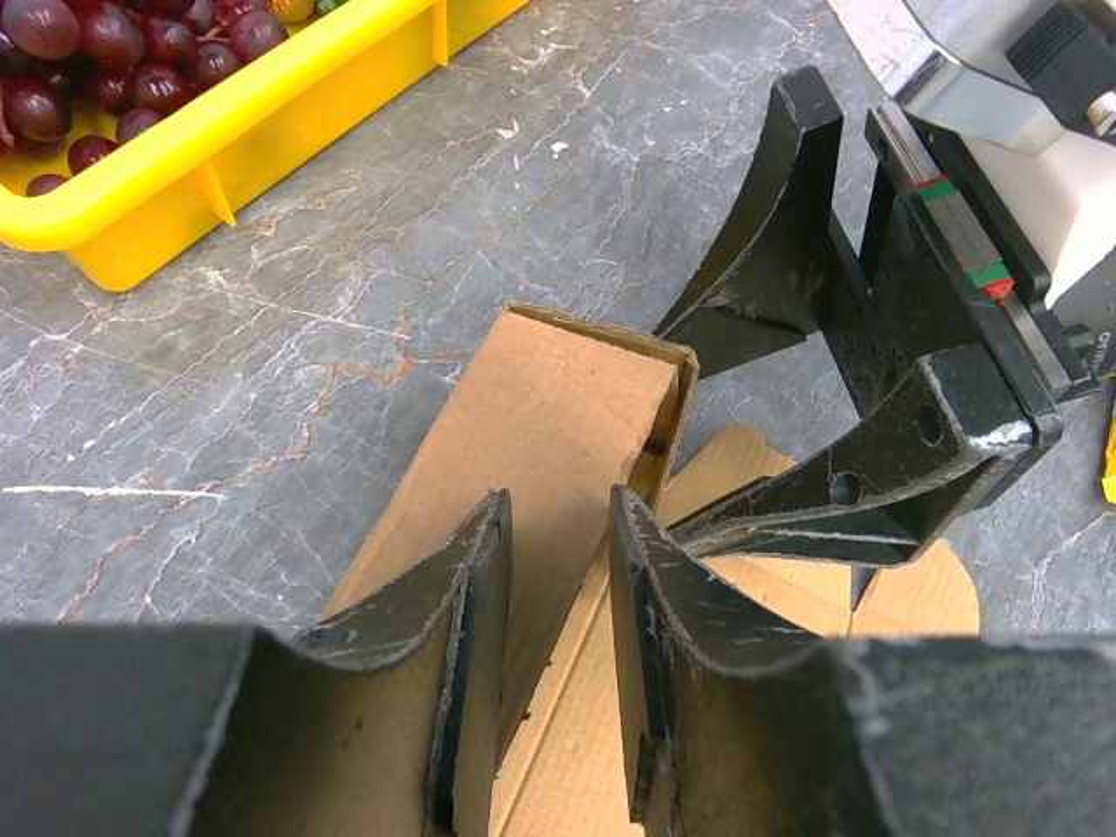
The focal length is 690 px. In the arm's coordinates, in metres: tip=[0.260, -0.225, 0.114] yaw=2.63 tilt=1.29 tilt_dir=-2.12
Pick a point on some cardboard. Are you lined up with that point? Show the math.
Cardboard: at (564, 408)
Going straight down, the gripper lands at: (554, 517)
Gap right in the image ≈ 0.003 m
Gap up in the image ≈ 0.028 m
Image right, in the arm's axes = (cos(yaw), sin(yaw)) = (cos(2.63), sin(2.63)) = (-0.872, 0.490)
Image up, in the arm's axes = (-sin(yaw), cos(yaw)) = (-0.490, -0.872)
Move = gap right × image right + gap up × image up = 0.003 × (-0.872, 0.490) + 0.028 × (-0.490, -0.872) = (-0.016, -0.023) m
Goal = tip + move = (0.260, -0.225) + (-0.016, -0.023) = (0.244, -0.248) m
Distance to move = √((-0.016)² + (-0.023)²) = 0.028 m
Lined up (within 0.02 m)? 0.028 ≥ 0.02, so no
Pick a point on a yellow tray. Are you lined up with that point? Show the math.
Yellow tray: at (133, 210)
Going straight down, the gripper lands at: (554, 517)
Gap right in the image ≈ -0.135 m
Gap up in the image ≈ 0.114 m
Image right, in the arm's axes = (cos(yaw), sin(yaw)) = (cos(2.63), sin(2.63)) = (-0.872, 0.490)
Image up, in the arm's axes = (-sin(yaw), cos(yaw)) = (-0.490, -0.872)
Move = gap right × image right + gap up × image up = -0.135 × (-0.872, 0.490) + 0.114 × (-0.490, -0.872) = (0.062, -0.166) m
Goal = tip + move = (0.260, -0.225) + (0.062, -0.166) = (0.322, -0.391) m
Distance to move = √(0.062² + (-0.166)²) = 0.177 m
Lined up (within 0.02 m)? 0.177 ≥ 0.02, so no
